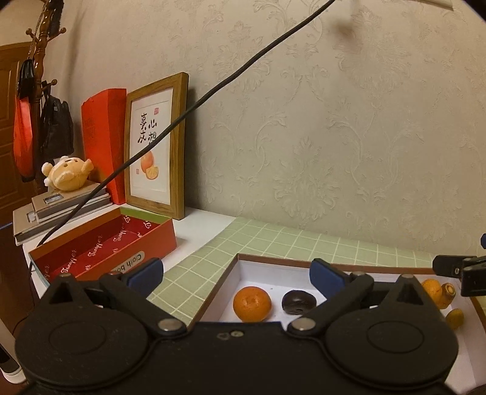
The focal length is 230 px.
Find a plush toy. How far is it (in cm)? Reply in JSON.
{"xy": [67, 176], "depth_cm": 56.8}
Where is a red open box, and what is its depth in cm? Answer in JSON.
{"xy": [103, 246], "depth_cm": 41.3}
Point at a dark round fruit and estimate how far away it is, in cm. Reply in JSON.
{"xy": [298, 301], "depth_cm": 23.4}
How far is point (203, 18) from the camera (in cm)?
41.2
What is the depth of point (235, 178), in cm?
52.2
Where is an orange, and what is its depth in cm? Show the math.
Pixel: (252, 304)
Endpoints: (232, 304), (272, 304)
Apparent size = 272 − 232 = 40 px
Actual size ≈ 4.4 cm
Distance = focal length × actual size / apparent size = 230 × 4.4 / 40 = 25.3 cm
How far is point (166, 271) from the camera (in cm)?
34.3
